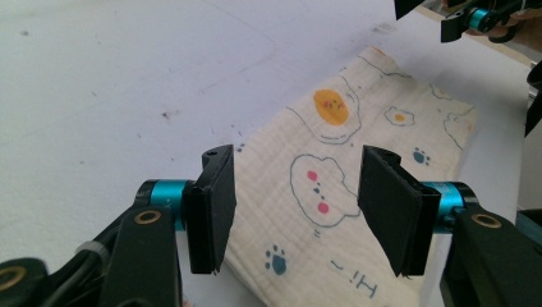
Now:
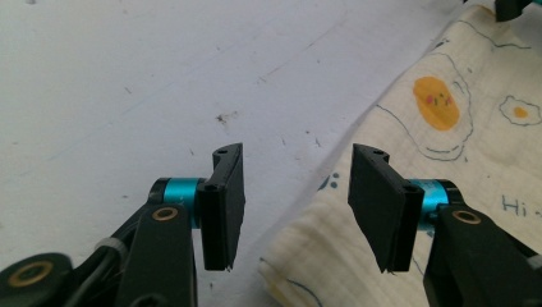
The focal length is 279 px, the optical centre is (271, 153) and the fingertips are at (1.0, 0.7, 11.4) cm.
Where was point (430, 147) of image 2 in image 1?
[323, 135]
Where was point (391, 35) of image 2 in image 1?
[308, 66]
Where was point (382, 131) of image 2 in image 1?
[283, 121]
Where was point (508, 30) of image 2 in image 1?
[393, 64]
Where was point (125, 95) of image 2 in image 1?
[92, 97]
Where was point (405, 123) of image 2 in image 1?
[303, 117]
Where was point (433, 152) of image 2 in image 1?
[326, 138]
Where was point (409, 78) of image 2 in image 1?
[311, 90]
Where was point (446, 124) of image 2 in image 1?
[338, 121]
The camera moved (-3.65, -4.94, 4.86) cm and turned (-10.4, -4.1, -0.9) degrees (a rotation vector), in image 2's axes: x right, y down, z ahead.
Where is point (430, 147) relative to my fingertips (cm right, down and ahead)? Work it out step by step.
Same point in image 1: (323, 135)
Lens distortion: small
With the camera's turn undone = (323, 135) rotated by (10.4, 4.1, 0.9) degrees = (347, 83)
Disparity in x = 347 - 430 = -83 px
Pixels from centre = 347 - 271 = 76 px
Depth = (focal length * move right - pixels from centre * move ahead) / disparity = (279 * (-3.65) - 76 * 4.86) / (-83) = (-1018.35 - 369.36) / (-83) = -1387.71 / (-83) = 16.7 cm
Right of the camera = (x - centre x) * depth / focal length = (430 - 271) * 16.7 / 279 = 9.5 cm
Down from the camera = (y - centre y) * depth / focal length = (147 - 153) * 16.7 / 279 = -0.4 cm
Offset = (right, down, depth) - fingertips = (9.5, -0.4, 16.7) - (1.0, 0.7, 11.4) = (8.5, -1.1, 5.3) cm
Would the fingertips close on that exact spot? no
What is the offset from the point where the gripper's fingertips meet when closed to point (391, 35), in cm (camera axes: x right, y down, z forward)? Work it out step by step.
Same point in image 1: (308, 66)
Lens distortion: small
With the camera's turn undone = (308, 66) rotated by (10.4, 4.1, 0.9) degrees = (334, 6)
Disparity in x = 334 - 391 = -57 px
Pixels from centre = 334 - 271 = 63 px
Depth = (focal length * move right - pixels from centre * move ahead) / disparity = (279 * (-3.65) - 63 * 4.86) / (-57) = (-1018.35 - 306.18) / (-57) = -1324.53 / (-57) = 23.2 cm
Right of the camera ≈ 10.2 cm
Down from the camera ≈ -10.0 cm
Offset = (right, down, depth) - fingertips = (10.2, -10.0, 23.2) - (1.0, 0.7, 11.4) = (9.2, -10.7, 11.8) cm
Would the fingertips close on that exact spot? no
